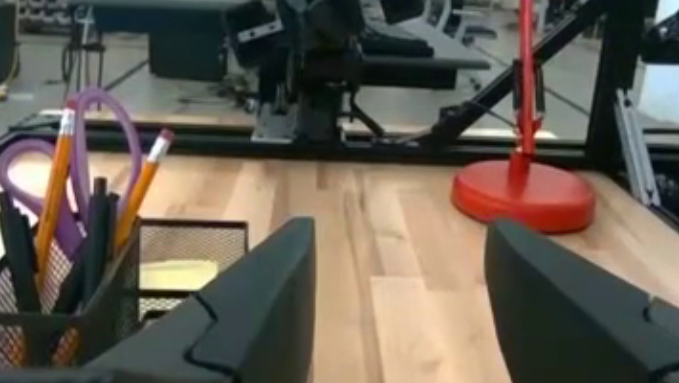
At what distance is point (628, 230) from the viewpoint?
0.570 metres

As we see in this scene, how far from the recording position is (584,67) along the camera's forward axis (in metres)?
0.751

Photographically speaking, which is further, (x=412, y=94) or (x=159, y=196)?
(x=412, y=94)

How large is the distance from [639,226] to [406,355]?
0.314 metres

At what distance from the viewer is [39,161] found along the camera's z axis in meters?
0.630

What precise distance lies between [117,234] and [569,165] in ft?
1.819

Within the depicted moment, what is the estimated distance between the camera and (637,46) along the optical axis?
0.700 m

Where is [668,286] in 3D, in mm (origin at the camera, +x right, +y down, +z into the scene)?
(257, 73, 485)

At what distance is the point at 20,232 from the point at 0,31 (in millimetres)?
4008

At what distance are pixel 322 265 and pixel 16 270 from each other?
0.230m

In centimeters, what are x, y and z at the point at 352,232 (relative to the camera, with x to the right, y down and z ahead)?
(1.1, 3.4, 52.9)

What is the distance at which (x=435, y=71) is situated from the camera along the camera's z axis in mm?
1033

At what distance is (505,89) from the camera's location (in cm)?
72.1

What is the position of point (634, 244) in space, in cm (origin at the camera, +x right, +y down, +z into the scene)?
(26.0, 4.6, 54.6)

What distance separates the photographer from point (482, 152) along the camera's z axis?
714mm

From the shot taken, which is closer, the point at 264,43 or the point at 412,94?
the point at 264,43

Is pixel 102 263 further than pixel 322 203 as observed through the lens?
No

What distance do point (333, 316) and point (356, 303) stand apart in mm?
22

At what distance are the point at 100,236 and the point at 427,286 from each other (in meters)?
0.239

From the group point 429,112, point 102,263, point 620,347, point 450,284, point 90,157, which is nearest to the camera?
point 620,347

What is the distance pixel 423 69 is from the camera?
102.2 centimetres

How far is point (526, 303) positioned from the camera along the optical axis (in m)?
0.088

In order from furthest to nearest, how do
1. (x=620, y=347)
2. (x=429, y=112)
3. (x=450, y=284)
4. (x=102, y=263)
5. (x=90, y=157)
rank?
(x=429, y=112), (x=90, y=157), (x=450, y=284), (x=102, y=263), (x=620, y=347)
